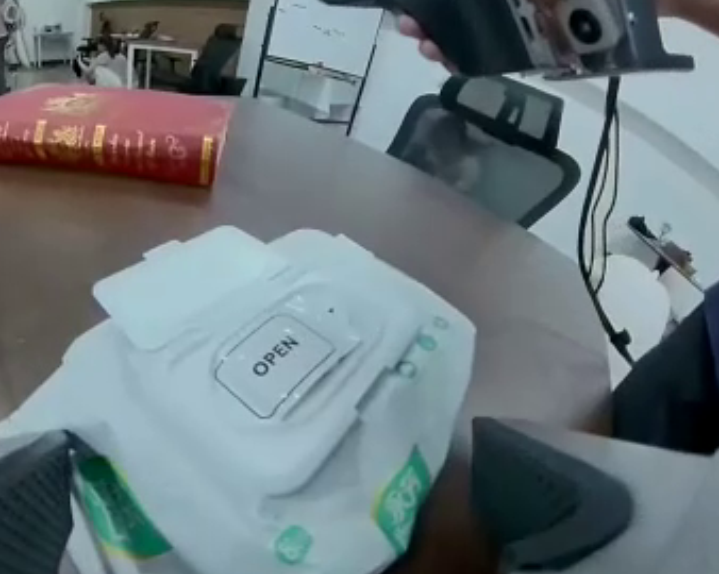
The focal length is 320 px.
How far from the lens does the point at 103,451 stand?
6.9cm

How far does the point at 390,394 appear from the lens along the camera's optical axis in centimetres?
11.8

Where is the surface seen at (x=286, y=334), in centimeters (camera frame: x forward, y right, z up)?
(12.2, -2.8, -1.9)

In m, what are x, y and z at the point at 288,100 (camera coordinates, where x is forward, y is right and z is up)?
(2.679, -0.593, 1.742)

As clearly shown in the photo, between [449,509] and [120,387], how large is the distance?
14.6 centimetres

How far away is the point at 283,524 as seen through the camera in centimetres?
7.7

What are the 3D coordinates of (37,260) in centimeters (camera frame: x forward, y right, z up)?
(13.0, -18.9, 1.5)

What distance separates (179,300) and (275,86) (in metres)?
3.224

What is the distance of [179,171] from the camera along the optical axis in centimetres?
24.3

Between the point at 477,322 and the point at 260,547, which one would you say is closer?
the point at 260,547

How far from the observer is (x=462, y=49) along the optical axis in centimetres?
14.8

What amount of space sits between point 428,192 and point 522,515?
0.468m

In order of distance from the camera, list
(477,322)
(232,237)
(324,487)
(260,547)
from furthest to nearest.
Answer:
(477,322), (232,237), (324,487), (260,547)

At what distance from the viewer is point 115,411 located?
0.257 ft

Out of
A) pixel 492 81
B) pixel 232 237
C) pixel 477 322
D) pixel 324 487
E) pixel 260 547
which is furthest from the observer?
pixel 492 81

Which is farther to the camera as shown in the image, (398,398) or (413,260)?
(413,260)

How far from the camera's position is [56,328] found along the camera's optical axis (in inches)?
4.33

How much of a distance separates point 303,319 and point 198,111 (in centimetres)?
29.7

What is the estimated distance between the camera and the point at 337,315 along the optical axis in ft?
0.449

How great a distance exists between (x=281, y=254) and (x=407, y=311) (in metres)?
0.071

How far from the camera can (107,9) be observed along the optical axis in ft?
10.110

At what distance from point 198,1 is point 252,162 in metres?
4.357
